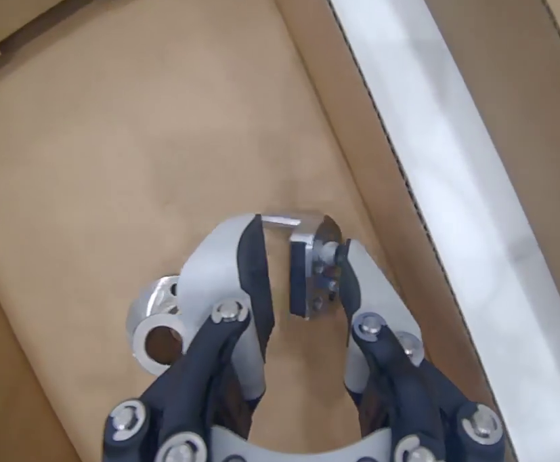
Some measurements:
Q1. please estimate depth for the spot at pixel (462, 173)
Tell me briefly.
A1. The spot at pixel (462, 173) sits 14.4 cm from the camera.

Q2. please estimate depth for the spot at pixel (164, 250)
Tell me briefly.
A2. The spot at pixel (164, 250) sits 15.9 cm from the camera.

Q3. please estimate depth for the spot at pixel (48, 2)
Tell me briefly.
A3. The spot at pixel (48, 2) sits 14.3 cm from the camera.

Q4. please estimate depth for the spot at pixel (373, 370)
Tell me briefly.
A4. The spot at pixel (373, 370) sits 7.8 cm from the camera.

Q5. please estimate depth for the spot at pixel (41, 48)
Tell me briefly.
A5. The spot at pixel (41, 48) sits 15.6 cm from the camera.

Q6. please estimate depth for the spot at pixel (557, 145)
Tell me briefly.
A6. The spot at pixel (557, 145) sits 11.1 cm from the camera.

